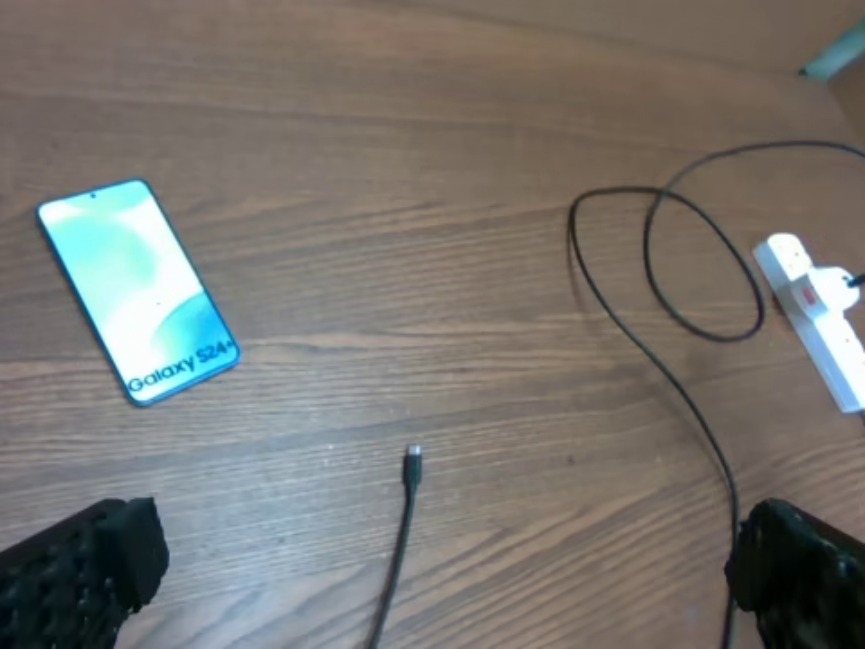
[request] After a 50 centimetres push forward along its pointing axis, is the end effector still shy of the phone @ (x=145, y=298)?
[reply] no
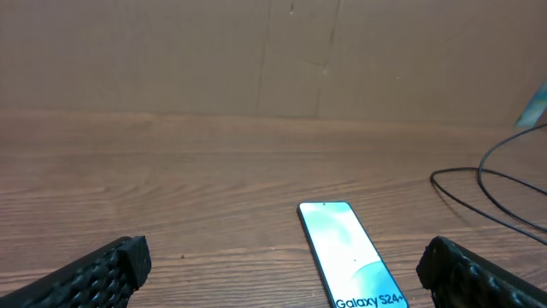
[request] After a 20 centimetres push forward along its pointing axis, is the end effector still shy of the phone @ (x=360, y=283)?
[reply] no
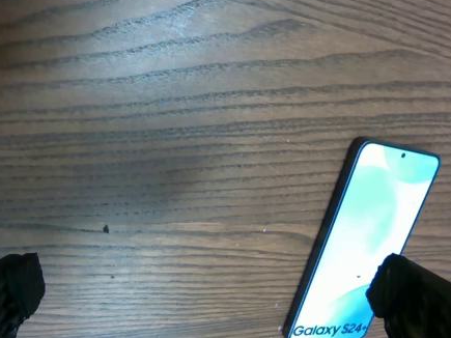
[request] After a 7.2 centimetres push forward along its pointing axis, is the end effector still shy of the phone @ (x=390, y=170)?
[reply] yes
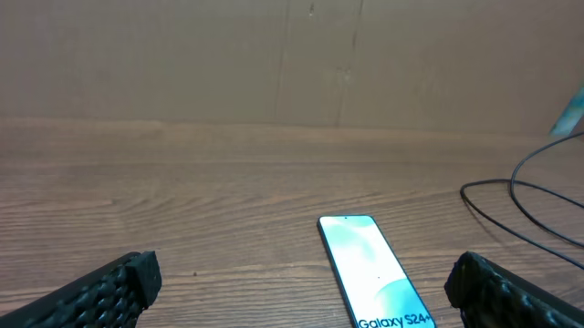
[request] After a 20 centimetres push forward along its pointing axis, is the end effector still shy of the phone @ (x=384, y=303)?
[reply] no
